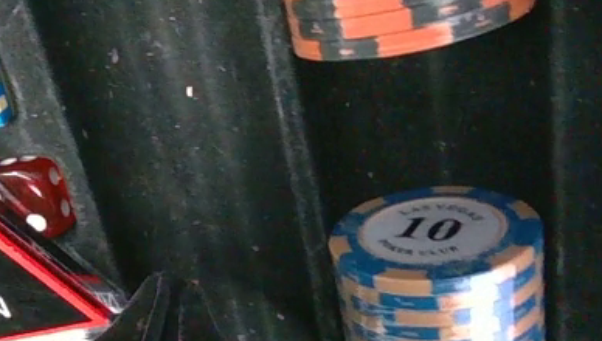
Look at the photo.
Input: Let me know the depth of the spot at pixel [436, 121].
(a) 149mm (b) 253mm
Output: (a)
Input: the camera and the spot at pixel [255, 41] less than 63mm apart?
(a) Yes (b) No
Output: (b)
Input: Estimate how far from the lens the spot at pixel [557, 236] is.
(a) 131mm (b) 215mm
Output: (a)
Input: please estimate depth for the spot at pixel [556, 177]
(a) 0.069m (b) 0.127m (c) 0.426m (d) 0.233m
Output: (b)
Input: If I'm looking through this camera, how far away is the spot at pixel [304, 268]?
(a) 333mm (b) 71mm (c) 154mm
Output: (c)
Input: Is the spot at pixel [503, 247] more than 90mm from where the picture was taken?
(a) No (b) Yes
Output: (b)
